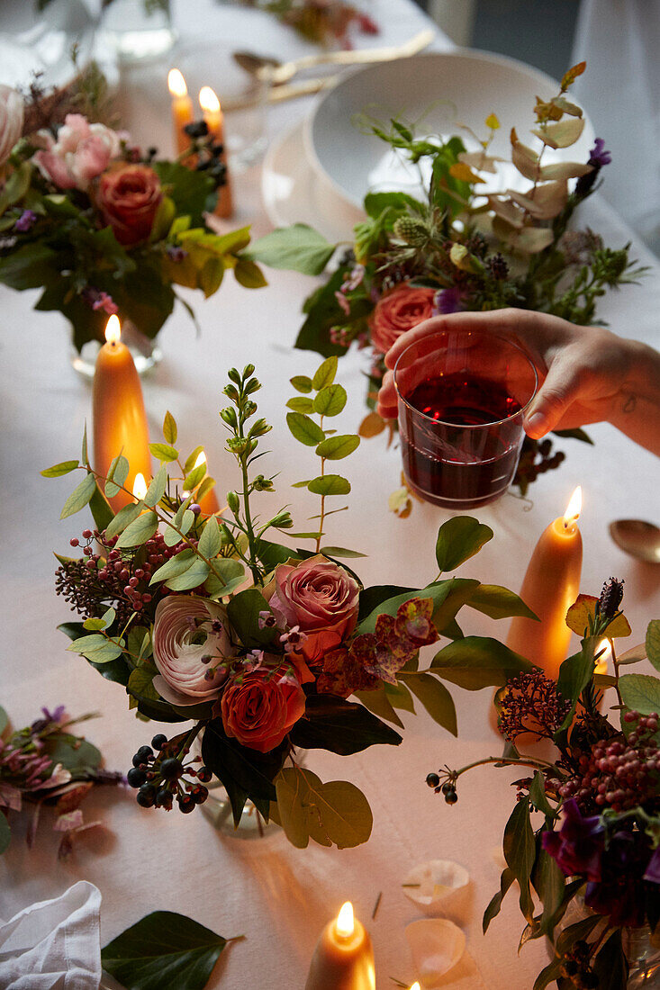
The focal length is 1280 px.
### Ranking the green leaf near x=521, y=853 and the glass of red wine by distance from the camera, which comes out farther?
the glass of red wine

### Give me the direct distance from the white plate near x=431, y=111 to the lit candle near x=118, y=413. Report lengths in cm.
50.1 cm

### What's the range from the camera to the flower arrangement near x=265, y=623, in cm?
62.9 cm

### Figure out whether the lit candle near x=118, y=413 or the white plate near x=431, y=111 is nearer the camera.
the lit candle

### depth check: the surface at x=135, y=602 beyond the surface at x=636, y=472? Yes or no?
no

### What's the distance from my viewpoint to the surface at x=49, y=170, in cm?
90.3 cm

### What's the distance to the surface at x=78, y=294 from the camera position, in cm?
91.5 cm

